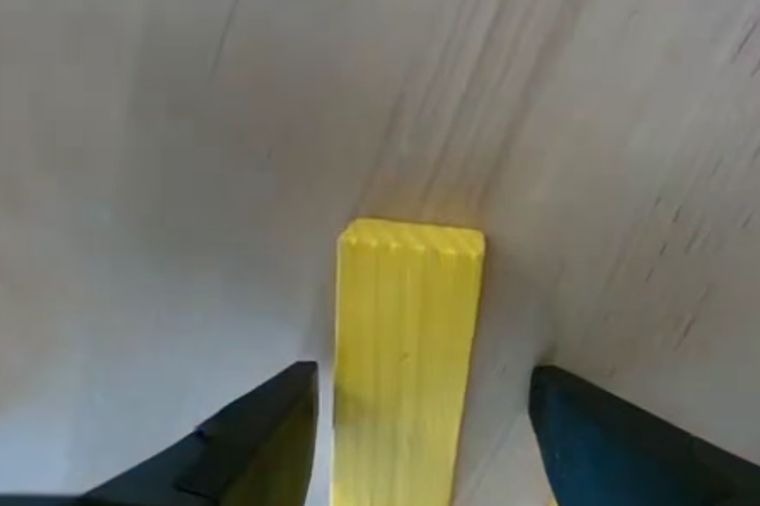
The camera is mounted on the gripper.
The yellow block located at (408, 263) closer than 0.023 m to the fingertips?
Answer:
No
